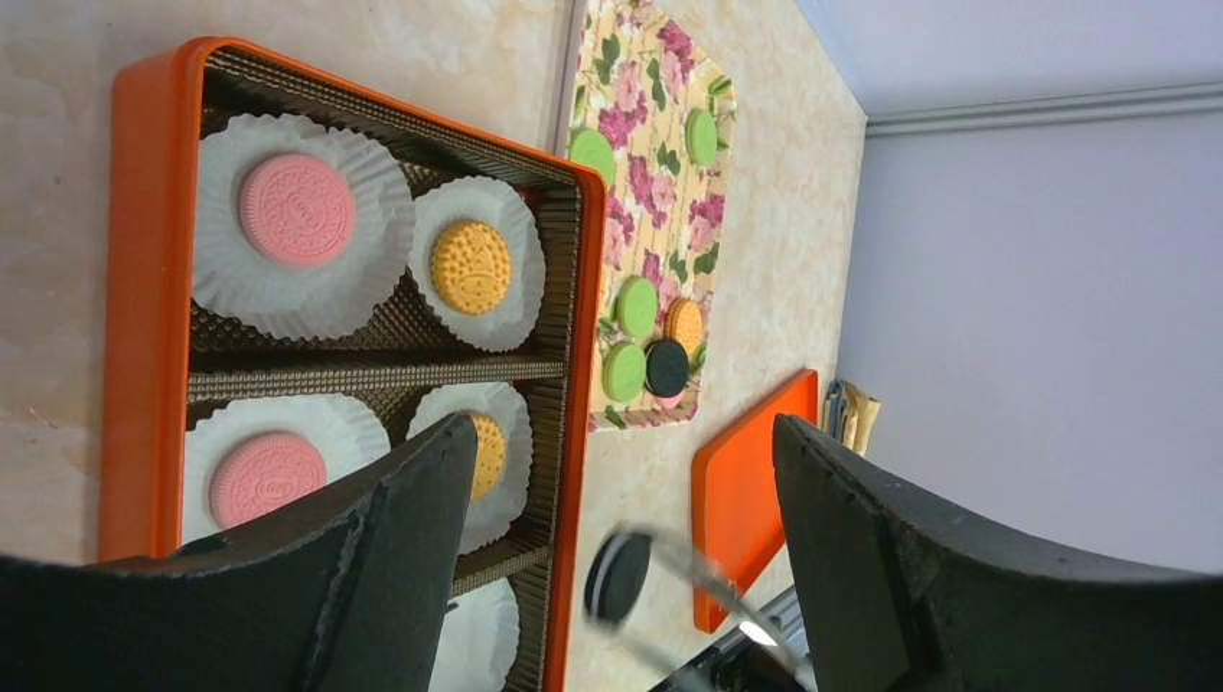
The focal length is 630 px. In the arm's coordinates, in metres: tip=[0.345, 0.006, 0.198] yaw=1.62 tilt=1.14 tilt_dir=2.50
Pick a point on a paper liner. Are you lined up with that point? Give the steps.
Paper liner: at (299, 303)
Spot straight below the gripper: (313, 377)
Offset right in the picture ≈ 0.012 m (as if seen from straight overhead; perspective puts the point's pixel left of the landing spot)
Offset up in the picture ≈ 0.026 m
Picture right, in the arm's axes = (cos(yaw), sin(yaw)) = (cos(1.62), sin(1.62)) = (-0.049, 0.999)
Picture up, in the arm's axes = (-sin(yaw), cos(yaw)) = (-0.999, -0.049)
Move = offset right * picture right + offset up * picture up = 0.012 * (-0.049, 0.999) + 0.026 * (-0.999, -0.049) = (-0.027, 0.011) m
Target = tip + move = (0.345, 0.006) + (-0.027, 0.011) = (0.318, 0.017) m
Distance to move = sqrt((-0.027)^2 + 0.011^2) = 0.029 m
Lined up (within 0.02 m)? 0.029 >= 0.02, so no
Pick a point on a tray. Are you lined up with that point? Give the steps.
Tray: at (163, 392)
Spot straight below the gripper: (313, 377)
Offset right in the picture ≈ -0.051 m
Offset up in the picture ≈ 0.002 m
Picture right, in the arm's axes = (cos(yaw), sin(yaw)) = (cos(1.62), sin(1.62)) = (-0.049, 0.999)
Picture up, in the arm's axes = (-sin(yaw), cos(yaw)) = (-0.999, -0.049)
Move = offset right * picture right + offset up * picture up = -0.051 * (-0.049, 0.999) + 0.002 * (-0.999, -0.049) = (0.001, -0.051) m
Target = tip + move = (0.345, 0.006) + (0.001, -0.051) = (0.346, -0.045) m
Distance to move = sqrt(0.001^2 + (-0.051)^2) = 0.051 m
Lined up (within 0.02 m)? 0.051 >= 0.02, so no
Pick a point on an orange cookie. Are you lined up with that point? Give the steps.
Orange cookie: at (685, 323)
Spot straight below the gripper: (313, 377)
Offset right in the picture ≈ 0.332 m
Offset up in the picture ≈ 0.004 m
Picture right, in the arm's axes = (cos(yaw), sin(yaw)) = (cos(1.62), sin(1.62)) = (-0.049, 0.999)
Picture up, in the arm's axes = (-sin(yaw), cos(yaw)) = (-0.999, -0.049)
Move = offset right * picture right + offset up * picture up = 0.332 * (-0.049, 0.999) + 0.004 * (-0.999, -0.049) = (-0.020, 0.331) m
Target = tip + move = (0.345, 0.006) + (-0.020, 0.331) = (0.325, 0.337) m
Distance to move = sqrt((-0.020)^2 + 0.331^2) = 0.332 m
Lined up (within 0.02 m)? 0.332 >= 0.02, so no
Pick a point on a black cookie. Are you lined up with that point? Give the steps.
Black cookie: at (664, 353)
Spot straight below the gripper: (313, 377)
Offset right in the picture ≈ 0.291 m
Offset up in the picture ≈ -0.018 m (as if seen from straight overhead; perspective puts the point's pixel above the landing spot)
Picture right, in the arm's axes = (cos(yaw), sin(yaw)) = (cos(1.62), sin(1.62)) = (-0.049, 0.999)
Picture up, in the arm's axes = (-sin(yaw), cos(yaw)) = (-0.999, -0.049)
Move = offset right * picture right + offset up * picture up = 0.291 * (-0.049, 0.999) + (-0.018) * (-0.999, -0.049) = (0.004, 0.292) m
Target = tip + move = (0.345, 0.006) + (0.004, 0.292) = (0.349, 0.298) m
Distance to move = sqrt(0.004^2 + 0.292^2) = 0.292 m
Lined up (within 0.02 m)? 0.292 >= 0.02, so no
